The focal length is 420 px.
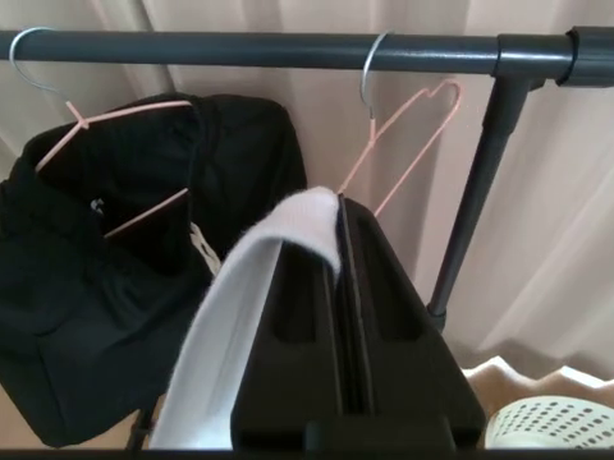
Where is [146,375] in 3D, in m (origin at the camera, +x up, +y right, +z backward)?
(-0.241, -0.266, -0.676)

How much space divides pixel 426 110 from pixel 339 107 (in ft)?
0.398

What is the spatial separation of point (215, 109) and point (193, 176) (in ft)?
0.271

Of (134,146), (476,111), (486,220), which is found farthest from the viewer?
(486,220)

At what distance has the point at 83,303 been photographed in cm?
45.2

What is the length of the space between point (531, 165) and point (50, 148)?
2.116 ft

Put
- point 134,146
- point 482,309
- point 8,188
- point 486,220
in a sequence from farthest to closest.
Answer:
point 482,309
point 486,220
point 134,146
point 8,188

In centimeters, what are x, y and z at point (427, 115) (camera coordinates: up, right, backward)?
(15.9, 16.8, -57.4)

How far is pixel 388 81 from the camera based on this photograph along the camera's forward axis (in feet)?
1.818

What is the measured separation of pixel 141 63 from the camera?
1.019ft

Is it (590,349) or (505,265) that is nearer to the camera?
(505,265)

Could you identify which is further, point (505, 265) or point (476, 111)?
point (505, 265)

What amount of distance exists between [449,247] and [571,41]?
21.7 centimetres

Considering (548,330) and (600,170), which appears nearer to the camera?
(600,170)

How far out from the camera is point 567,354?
112.1cm

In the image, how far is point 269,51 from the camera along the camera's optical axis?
283 millimetres

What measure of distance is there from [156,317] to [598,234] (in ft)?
2.427

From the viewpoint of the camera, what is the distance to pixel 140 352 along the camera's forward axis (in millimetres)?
633

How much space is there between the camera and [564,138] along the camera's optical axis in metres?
0.584

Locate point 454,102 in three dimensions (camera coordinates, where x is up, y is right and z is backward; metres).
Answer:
(0.167, 0.194, -0.543)

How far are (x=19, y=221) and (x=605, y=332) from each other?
1.188 m

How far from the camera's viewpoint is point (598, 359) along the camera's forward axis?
43.65 inches

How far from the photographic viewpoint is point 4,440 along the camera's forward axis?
126.8cm
